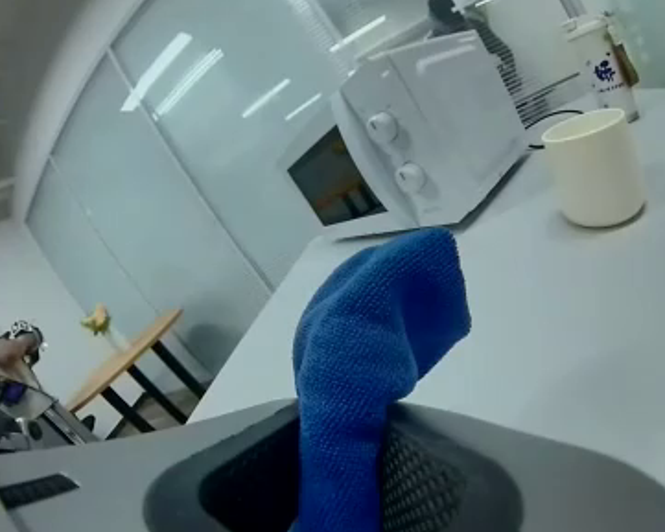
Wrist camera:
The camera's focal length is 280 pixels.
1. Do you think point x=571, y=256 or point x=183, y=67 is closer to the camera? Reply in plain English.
Of point x=571, y=256 and point x=183, y=67, the camera is closer to point x=571, y=256.
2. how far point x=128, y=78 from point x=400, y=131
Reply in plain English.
The distance from point x=128, y=78 to point x=400, y=131 is 1.895 m.
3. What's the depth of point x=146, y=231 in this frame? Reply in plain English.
Seen from the camera, point x=146, y=231 lies at a depth of 1.703 m.
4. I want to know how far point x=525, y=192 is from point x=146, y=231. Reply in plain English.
Between point x=525, y=192 and point x=146, y=231, the distance is 2.065 m.
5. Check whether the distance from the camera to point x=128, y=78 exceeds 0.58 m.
yes
